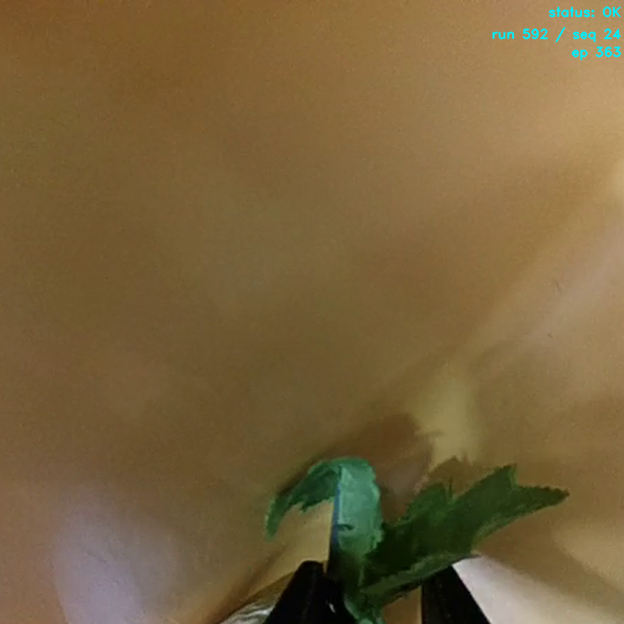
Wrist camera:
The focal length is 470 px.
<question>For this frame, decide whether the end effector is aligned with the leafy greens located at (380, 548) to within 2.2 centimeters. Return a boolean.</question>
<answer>true</answer>
